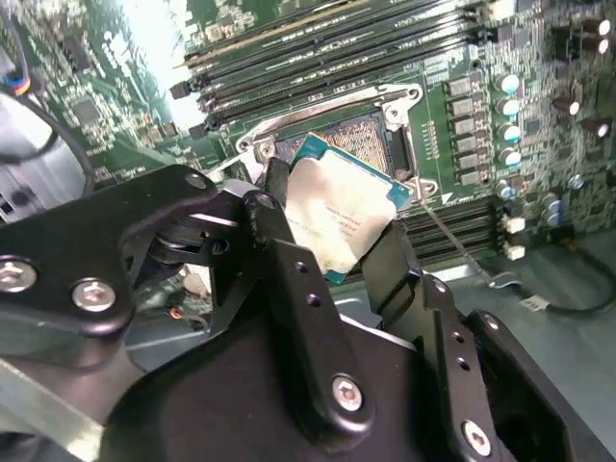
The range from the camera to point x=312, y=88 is 19.4 cm.
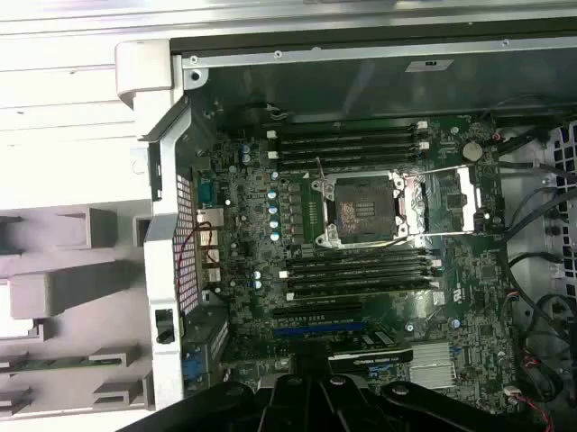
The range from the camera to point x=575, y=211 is 29.8 cm.
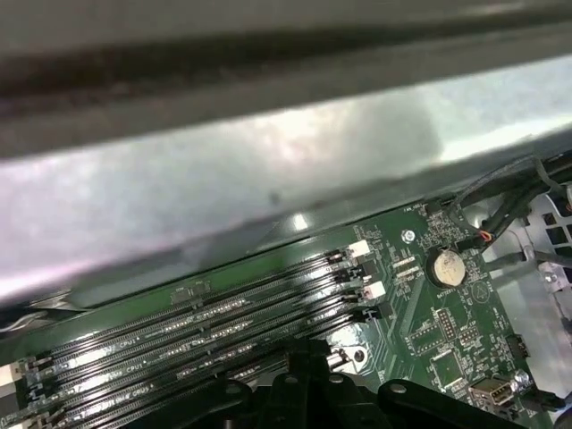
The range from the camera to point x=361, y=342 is 17.8 cm.
